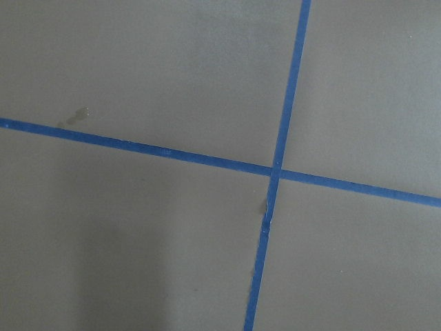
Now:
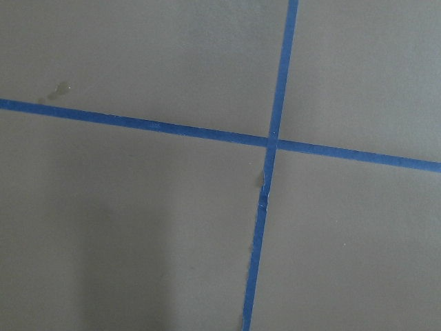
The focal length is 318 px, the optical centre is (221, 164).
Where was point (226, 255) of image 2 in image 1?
[228, 278]
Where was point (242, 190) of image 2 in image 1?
[246, 216]
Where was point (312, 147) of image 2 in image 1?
[313, 177]
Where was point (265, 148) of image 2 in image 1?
[269, 177]
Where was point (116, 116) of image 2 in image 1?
[130, 142]
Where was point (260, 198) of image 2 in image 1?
[262, 225]
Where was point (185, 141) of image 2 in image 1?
[193, 168]
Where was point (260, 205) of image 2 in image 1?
[263, 231]
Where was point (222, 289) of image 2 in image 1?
[224, 312]
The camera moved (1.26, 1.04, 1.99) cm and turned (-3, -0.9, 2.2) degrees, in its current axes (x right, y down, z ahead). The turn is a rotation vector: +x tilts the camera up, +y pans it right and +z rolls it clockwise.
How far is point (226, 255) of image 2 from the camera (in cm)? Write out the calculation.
Match in image 1: (228, 278)
Lens distortion: small
Corrected for the turn = (228, 278) rotated by (3, 0.9, -2.2) degrees = (237, 259)
Parallax in x = 237 - 226 = 11 px
Pixels from centre = 237 - 221 = 16 px
Depth = (focal length * move right - pixels from centre * move ahead) / parallax = (318 * 1.26 - 16 * 1.99) / 11 = (400.68 - 31.84) / 11 = 368.84 / 11 = 33.5 cm
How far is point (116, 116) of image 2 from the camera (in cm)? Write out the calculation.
Match in image 1: (130, 142)
Lens distortion: small
Corrected for the turn = (130, 142) rotated by (3, 0.9, -2.2) degrees = (134, 129)
Parallax in x = 134 - 116 = 18 px
Pixels from centre = 134 - 221 = -87 px
Depth = (focal length * move right - pixels from centre * move ahead) / parallax = (318 * 1.26 - (-87) * 1.99) / 18 = (400.68 - (-173.13)) / 18 = 573.81 / 18 = 31.9 cm
